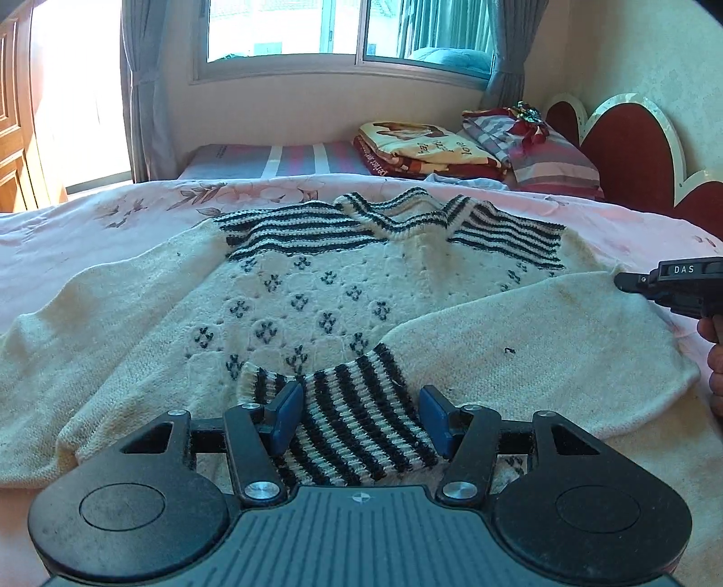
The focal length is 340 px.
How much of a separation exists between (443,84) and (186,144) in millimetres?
1446

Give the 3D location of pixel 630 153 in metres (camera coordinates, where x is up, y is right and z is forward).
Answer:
(0.744, 1.261, 1.066)

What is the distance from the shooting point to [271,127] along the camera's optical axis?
1526 millimetres

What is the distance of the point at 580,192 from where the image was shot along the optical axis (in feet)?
3.74

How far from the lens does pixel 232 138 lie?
152.2cm

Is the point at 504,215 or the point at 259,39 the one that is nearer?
the point at 504,215

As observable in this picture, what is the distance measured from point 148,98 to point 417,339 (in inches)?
71.01

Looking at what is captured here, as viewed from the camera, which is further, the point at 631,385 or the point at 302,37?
the point at 302,37

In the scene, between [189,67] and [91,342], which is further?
[189,67]

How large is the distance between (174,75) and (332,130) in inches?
37.10

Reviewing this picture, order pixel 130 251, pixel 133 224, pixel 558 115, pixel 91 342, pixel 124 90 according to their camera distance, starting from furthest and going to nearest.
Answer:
1. pixel 558 115
2. pixel 124 90
3. pixel 133 224
4. pixel 130 251
5. pixel 91 342

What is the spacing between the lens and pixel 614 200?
122.9 cm

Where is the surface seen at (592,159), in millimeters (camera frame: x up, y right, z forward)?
(792, 1202, 1314)

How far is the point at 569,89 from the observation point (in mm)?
1401

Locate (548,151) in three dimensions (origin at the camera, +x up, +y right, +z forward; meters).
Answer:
(0.655, 0.761, 1.105)

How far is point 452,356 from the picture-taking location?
0.561 ft

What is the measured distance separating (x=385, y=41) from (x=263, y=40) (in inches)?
60.68

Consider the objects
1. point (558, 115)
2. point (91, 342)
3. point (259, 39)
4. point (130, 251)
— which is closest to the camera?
point (91, 342)

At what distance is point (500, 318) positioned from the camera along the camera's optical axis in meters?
0.20

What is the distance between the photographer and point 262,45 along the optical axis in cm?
136.1

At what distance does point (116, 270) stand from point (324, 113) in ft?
5.45

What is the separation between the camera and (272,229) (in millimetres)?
256

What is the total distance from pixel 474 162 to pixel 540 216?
37.15 inches
